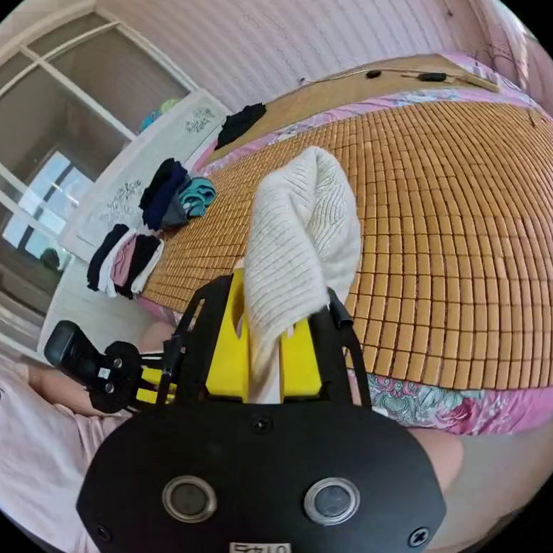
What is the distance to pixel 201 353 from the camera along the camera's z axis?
0.07m

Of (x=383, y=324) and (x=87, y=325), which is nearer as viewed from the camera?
(x=383, y=324)

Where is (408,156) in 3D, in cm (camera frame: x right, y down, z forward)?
(37.5, -32.8, 42.8)

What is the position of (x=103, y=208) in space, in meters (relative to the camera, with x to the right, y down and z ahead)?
(-1.249, -0.486, 1.053)

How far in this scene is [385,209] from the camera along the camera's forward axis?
401mm

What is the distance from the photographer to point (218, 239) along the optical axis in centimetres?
71.2

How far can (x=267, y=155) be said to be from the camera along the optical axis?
0.87 meters

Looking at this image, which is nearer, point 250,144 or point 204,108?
point 250,144

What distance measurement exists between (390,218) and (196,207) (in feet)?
2.90

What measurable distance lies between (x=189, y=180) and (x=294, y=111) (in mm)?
826

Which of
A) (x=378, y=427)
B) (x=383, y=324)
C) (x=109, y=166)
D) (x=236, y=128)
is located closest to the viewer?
(x=378, y=427)

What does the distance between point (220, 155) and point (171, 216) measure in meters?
0.78

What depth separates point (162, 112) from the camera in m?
1.33

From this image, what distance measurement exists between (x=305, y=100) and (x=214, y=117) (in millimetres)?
1077

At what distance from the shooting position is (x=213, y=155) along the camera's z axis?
4.855ft

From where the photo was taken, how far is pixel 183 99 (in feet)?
4.36

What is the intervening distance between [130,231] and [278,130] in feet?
3.26

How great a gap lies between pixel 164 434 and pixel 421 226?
1.528ft

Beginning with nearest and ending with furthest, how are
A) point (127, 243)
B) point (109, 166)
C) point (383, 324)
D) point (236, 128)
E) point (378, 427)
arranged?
point (378, 427) → point (383, 324) → point (127, 243) → point (109, 166) → point (236, 128)

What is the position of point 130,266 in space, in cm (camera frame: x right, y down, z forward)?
(-70.5, -4.3, 80.4)

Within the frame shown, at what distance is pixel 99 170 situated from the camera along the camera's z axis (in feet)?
3.45

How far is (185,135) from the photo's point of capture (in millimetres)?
1418

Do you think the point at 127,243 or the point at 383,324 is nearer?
the point at 383,324
